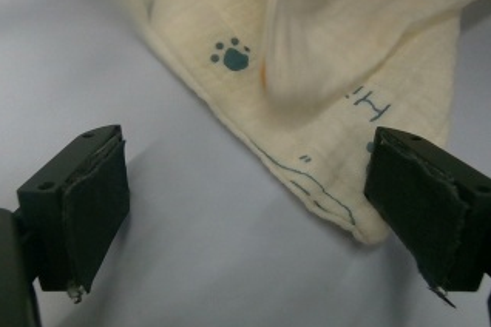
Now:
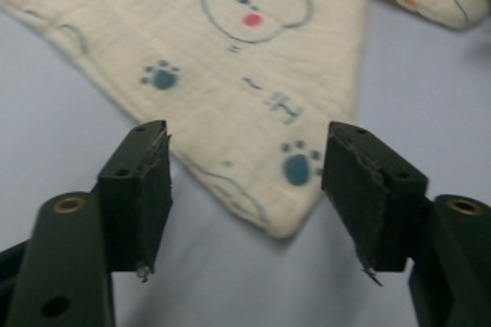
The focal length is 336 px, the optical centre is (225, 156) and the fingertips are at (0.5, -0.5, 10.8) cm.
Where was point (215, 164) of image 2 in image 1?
[291, 157]
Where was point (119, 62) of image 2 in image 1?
[187, 33]
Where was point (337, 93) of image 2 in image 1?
[431, 89]
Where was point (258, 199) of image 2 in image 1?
[343, 200]
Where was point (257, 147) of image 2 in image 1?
[338, 143]
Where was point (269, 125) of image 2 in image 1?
[351, 121]
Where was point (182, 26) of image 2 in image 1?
[255, 1]
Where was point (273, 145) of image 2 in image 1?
[356, 142]
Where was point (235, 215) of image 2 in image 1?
[315, 214]
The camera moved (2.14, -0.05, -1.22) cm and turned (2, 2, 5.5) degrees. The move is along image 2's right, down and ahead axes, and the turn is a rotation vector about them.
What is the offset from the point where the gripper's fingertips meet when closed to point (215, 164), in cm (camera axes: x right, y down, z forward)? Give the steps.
In image 1: (291, 157)
Lens distortion: small
With the camera's turn undone = (291, 157) rotated by (-2, -2, -5.5) degrees = (279, 163)
Shift in x = 279 - 215 = 64 px
Pixels from centre = 279 - 225 = 54 px
Depth = (focal length · move right - pixels from centre · move ahead) / shift = (336 · 2.14 - 54 · (-1.22)) / 64 = (719.04 - (-65.88)) / 64 = 784.92 / 64 = 12.3 cm
Right of the camera = (x - centre x) · depth / focal length = (215 - 225) · 12.3 / 336 = -0.4 cm
Down from the camera = (y - centre y) · depth / focal length = (164 - 156) · 12.3 / 336 = 0.3 cm
From the fingertips = (right, down, depth) - fingertips = (-0.4, 0.3, 12.3) - (0.5, -0.5, 10.8) = (-0.9, 0.8, 1.5) cm
Is that point where the fingertips would close? maybe
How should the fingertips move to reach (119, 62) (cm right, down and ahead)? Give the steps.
In image 1: (187, 33)
Lens distortion: small
With the camera's turn undone = (187, 33) rotated by (-2, -2, -5.5) degrees = (165, 50)
Shift in x = 165 - 119 = 46 px
Pixels from centre = 165 - 225 = -60 px
Depth = (focal length · move right - pixels from centre · move ahead) / shift = (336 · 2.14 - (-60) · (-1.22)) / 46 = (719.04 - 73.2) / 46 = 645.84 / 46 = 14.0 cm
Right of the camera = (x - centre x) · depth / focal length = (119 - 225) · 14.0 / 336 = -4.4 cm
Down from the camera = (y - centre y) · depth / focal length = (62 - 156) · 14.0 / 336 = -3.9 cm
From the fingertips = (right, down, depth) - fingertips = (-4.4, -3.9, 14.0) - (0.5, -0.5, 10.8) = (-4.9, -3.4, 3.2) cm
Is that point where the fingertips would close? no
